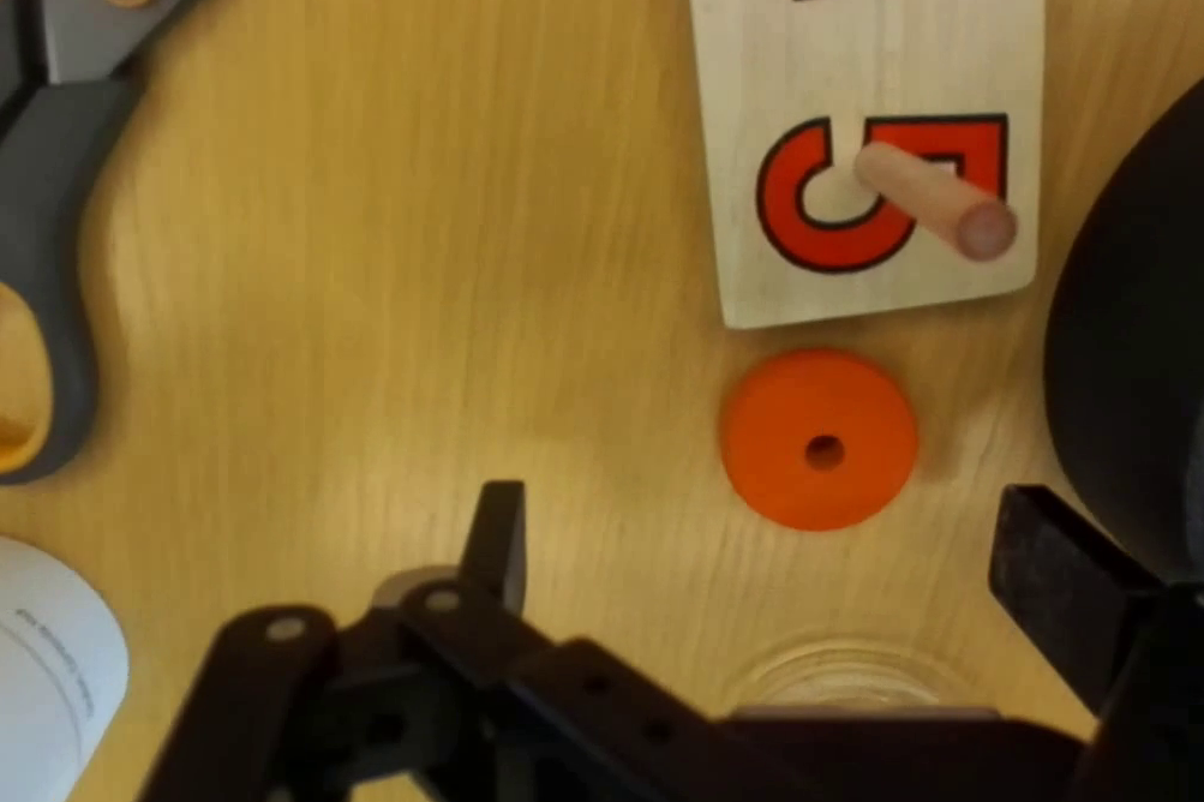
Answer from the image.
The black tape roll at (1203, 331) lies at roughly five inches from the camera.
